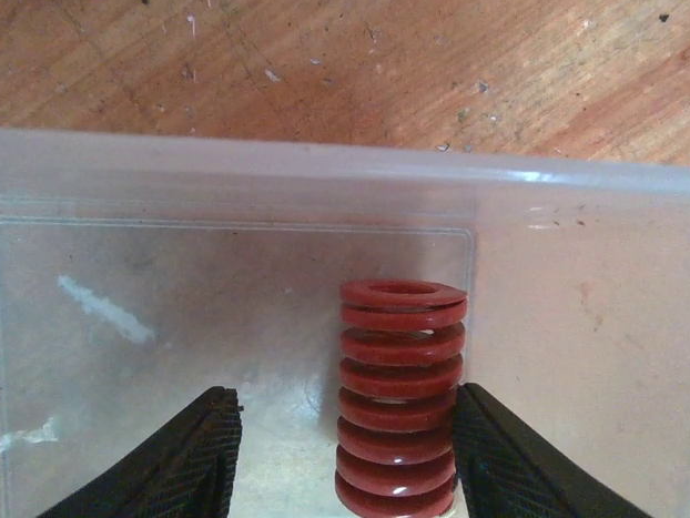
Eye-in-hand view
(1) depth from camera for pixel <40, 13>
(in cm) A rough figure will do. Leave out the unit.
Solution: 10
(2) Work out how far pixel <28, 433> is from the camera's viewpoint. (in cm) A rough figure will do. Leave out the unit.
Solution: 11
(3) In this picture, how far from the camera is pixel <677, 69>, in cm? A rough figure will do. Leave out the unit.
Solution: 13
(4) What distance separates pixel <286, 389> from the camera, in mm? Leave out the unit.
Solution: 120
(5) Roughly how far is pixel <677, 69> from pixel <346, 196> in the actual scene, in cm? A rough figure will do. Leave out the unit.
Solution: 11
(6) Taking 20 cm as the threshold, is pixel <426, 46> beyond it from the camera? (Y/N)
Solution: N.
